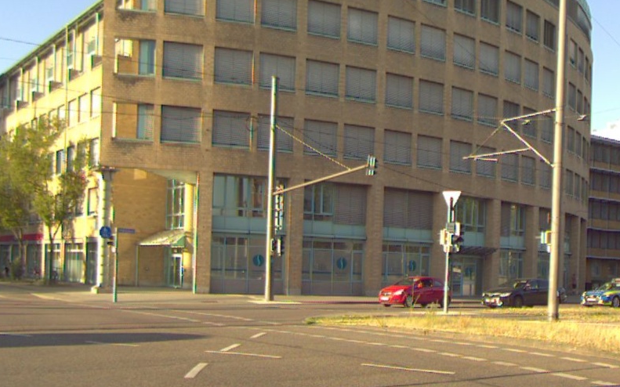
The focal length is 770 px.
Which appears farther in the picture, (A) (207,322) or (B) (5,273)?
(B) (5,273)

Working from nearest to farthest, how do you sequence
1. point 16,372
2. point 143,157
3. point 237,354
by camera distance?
point 16,372, point 237,354, point 143,157

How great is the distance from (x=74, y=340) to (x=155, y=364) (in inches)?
150

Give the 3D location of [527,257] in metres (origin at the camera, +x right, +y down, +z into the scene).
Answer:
(16.77, 4.71, 58.53)

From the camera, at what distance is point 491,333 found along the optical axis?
1606 cm

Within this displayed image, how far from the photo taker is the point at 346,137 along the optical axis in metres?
48.7

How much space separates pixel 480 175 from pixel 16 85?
4781 cm

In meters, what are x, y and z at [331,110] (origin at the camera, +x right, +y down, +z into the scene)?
(1.42, -4.90, 48.16)

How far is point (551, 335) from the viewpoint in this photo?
590 inches

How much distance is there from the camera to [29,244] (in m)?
71.8

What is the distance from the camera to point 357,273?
4912cm

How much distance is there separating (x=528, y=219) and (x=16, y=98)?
50.3 metres

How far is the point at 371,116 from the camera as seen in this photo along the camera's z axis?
49.3 metres

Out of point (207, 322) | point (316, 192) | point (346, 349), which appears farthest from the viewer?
point (316, 192)

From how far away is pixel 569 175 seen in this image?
6603 cm

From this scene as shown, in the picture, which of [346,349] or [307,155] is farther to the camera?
[307,155]

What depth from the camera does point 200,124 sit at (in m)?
45.5

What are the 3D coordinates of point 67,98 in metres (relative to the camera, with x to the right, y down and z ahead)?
(-19.19, -7.13, 63.64)

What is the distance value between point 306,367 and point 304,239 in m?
37.8

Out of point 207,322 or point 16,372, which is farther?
point 207,322

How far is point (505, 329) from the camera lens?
16508 mm

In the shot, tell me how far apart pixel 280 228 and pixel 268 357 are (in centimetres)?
3575

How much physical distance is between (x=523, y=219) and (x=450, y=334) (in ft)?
147
